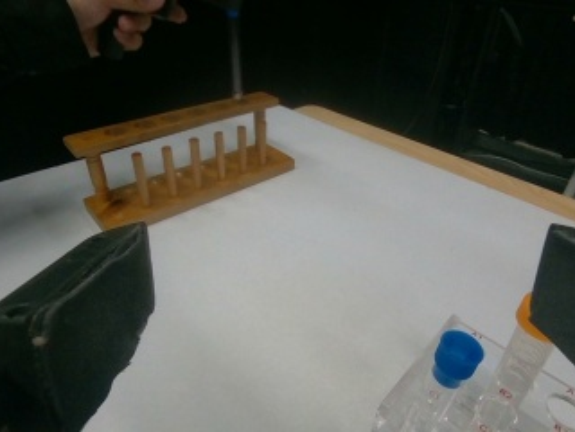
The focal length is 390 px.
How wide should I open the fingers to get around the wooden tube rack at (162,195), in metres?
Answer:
Looks like 0.105 metres.
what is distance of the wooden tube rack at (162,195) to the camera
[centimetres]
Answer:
Maybe 41.9 centimetres.
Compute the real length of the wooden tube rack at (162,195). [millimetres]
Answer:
Estimated 200 millimetres.
